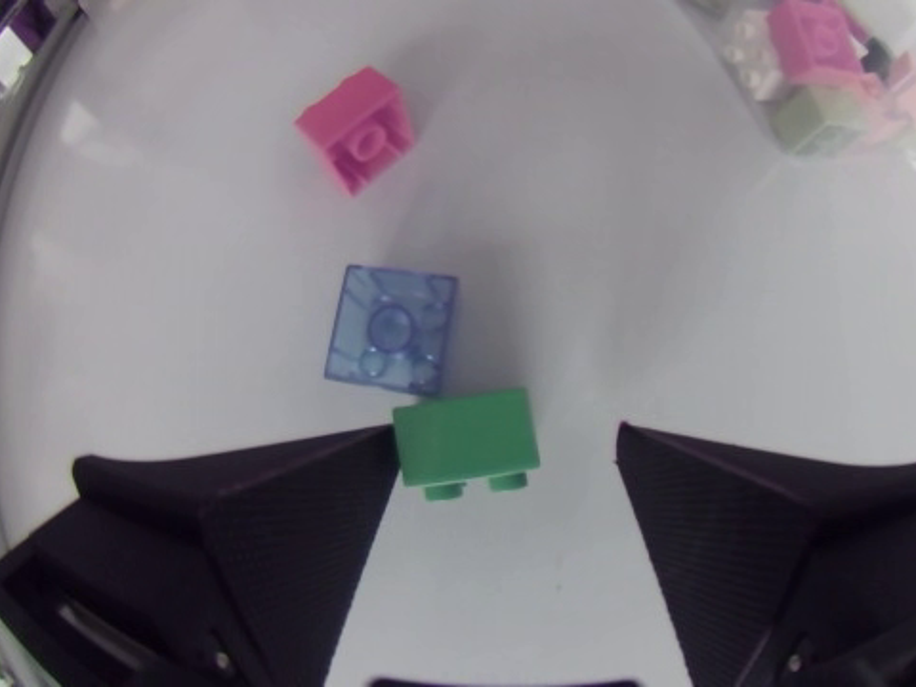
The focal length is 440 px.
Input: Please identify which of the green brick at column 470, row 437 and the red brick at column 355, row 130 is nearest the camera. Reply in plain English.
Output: Of the green brick at column 470, row 437 and the red brick at column 355, row 130, the shallower in depth is the green brick.
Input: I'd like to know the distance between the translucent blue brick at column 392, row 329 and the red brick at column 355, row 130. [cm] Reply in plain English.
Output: The Euclidean distance from the translucent blue brick at column 392, row 329 to the red brick at column 355, row 130 measures 6.5 cm.
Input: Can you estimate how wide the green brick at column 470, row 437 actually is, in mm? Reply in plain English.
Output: The width of the green brick at column 470, row 437 is 19 mm.
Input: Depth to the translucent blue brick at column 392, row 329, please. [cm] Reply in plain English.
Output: The depth of the translucent blue brick at column 392, row 329 is 11.0 cm.
